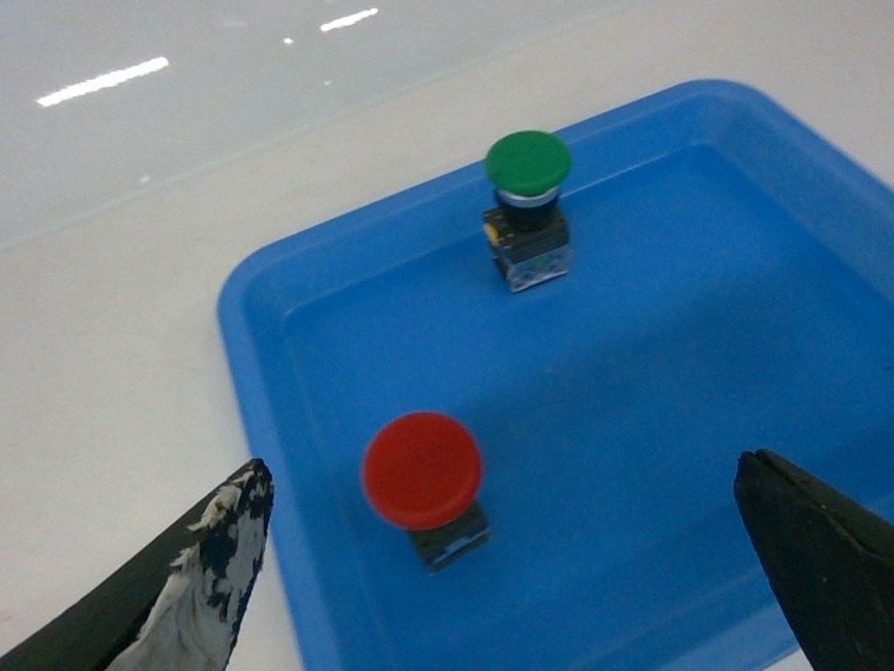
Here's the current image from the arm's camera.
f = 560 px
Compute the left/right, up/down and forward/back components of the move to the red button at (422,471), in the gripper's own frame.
left: 2.1 cm, then down: 5.6 cm, then forward: 5.8 cm
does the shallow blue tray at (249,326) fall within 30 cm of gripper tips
yes
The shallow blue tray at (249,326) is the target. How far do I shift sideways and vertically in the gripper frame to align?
left: 11.3 cm, then down: 6.3 cm
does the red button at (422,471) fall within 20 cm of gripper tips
yes
